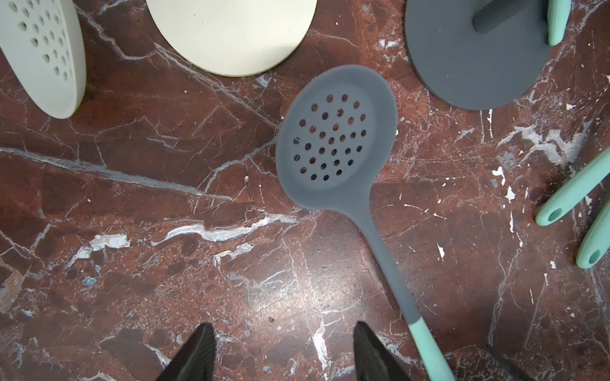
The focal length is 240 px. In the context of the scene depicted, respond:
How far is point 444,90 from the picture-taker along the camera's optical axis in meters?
0.230

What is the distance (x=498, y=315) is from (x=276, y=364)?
0.724 feet

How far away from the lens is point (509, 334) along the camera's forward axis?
256 millimetres

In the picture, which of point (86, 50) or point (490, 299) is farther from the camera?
point (490, 299)

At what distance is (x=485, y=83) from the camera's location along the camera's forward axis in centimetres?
23.5

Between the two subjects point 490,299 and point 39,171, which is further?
point 490,299

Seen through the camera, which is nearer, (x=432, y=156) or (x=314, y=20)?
(x=314, y=20)

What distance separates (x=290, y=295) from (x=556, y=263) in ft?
0.866

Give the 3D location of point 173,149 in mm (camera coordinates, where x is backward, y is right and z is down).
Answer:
(-200, -111, -32)

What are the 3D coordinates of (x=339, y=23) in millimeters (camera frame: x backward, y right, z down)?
(-217, 28, -134)

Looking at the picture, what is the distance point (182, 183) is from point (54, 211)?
0.349ft

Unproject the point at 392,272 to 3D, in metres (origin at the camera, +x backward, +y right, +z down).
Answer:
(-0.229, 0.079, 0.070)

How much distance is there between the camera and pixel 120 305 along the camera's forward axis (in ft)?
0.651

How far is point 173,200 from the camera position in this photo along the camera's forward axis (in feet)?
0.661

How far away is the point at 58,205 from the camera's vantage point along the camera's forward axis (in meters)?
0.188

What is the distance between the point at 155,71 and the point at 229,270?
169 mm

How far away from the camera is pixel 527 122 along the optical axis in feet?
0.814

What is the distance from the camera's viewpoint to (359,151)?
193 mm

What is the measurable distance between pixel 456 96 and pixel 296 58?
146mm

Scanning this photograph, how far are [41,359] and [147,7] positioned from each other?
29.3 cm

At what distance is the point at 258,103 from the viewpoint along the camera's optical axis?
0.209 meters
